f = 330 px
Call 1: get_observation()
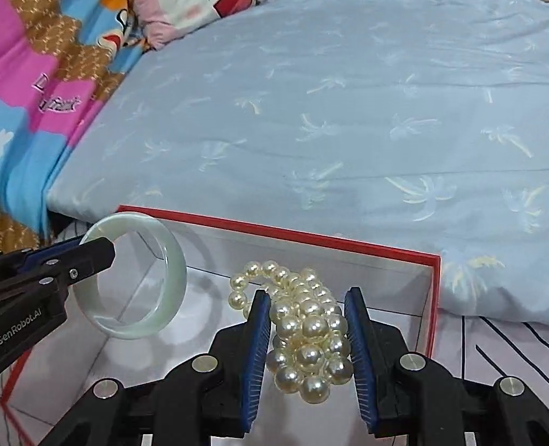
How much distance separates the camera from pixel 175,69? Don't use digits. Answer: Five hundred five millimetres.
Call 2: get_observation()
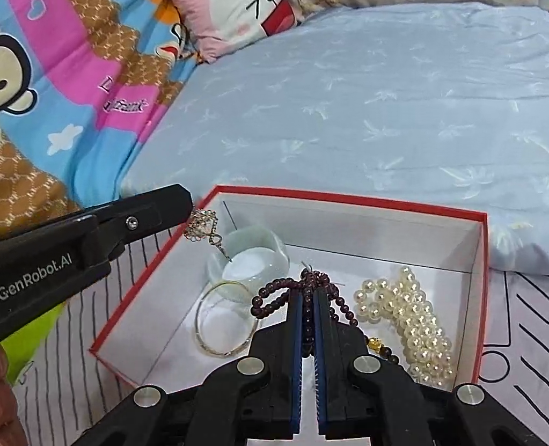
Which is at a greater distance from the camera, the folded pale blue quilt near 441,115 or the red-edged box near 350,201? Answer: The folded pale blue quilt.
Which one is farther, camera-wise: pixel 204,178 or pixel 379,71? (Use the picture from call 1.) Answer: Pixel 379,71.
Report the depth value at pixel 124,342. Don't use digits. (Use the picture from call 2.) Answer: Two hundred twenty-three millimetres.
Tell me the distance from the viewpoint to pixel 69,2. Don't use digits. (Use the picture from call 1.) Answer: Four hundred eighty-three millimetres.
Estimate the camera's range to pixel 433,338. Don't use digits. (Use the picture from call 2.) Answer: One hundred seventy-nine millimetres.
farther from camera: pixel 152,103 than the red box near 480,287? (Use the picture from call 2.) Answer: Yes.
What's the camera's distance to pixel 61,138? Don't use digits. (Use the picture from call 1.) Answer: Three hundred ninety millimetres.
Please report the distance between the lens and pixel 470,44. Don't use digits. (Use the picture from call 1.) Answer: Three hundred eighty-four millimetres.
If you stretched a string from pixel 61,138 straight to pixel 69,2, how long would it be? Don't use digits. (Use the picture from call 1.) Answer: Three hundred seventy-seven millimetres.
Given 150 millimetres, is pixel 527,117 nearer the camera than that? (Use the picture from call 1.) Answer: No.
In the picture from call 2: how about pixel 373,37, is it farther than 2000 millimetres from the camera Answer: No.
